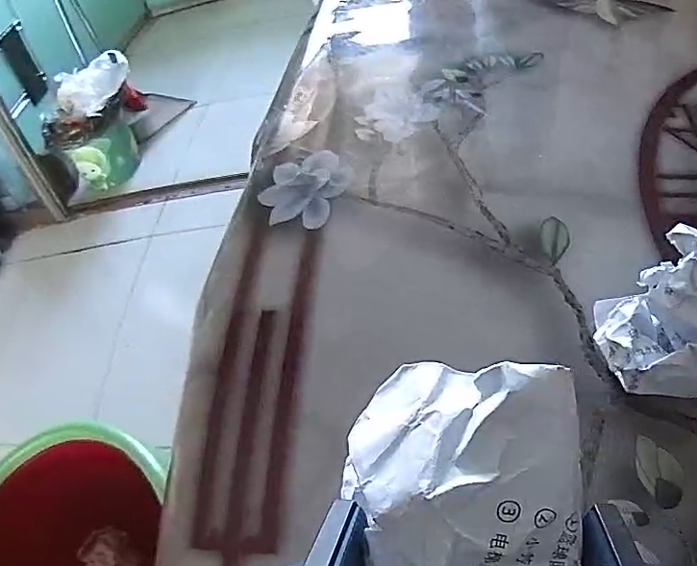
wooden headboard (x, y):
Not in view.
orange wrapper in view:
Nope.
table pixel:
column 385, row 264
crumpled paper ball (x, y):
column 470, row 486
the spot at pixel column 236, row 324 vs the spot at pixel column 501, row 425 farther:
The spot at pixel column 236, row 324.
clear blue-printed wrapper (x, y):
No clear blue-printed wrapper in this image.
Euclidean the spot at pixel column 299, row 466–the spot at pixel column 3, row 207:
184.5 cm.
